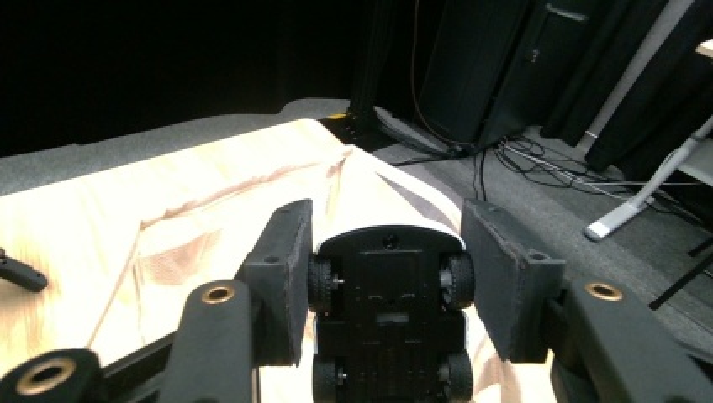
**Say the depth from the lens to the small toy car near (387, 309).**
In this image, the depth of the small toy car near (387, 309) is roughly 0.09 m.

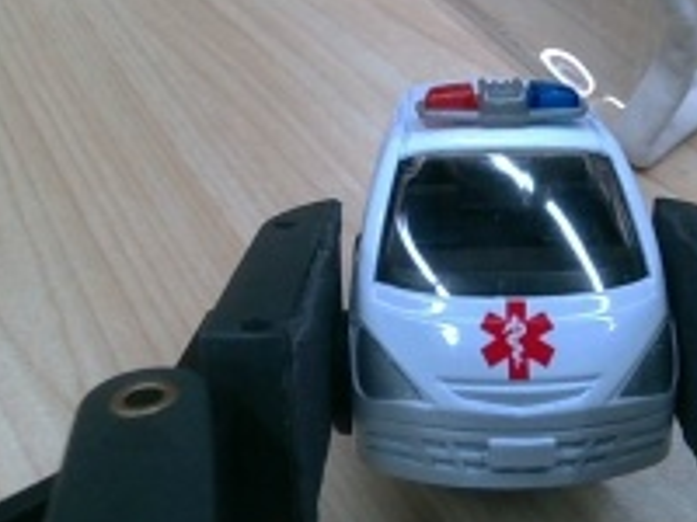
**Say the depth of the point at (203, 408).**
In this image, the depth of the point at (203, 408) is roughly 0.07 m.

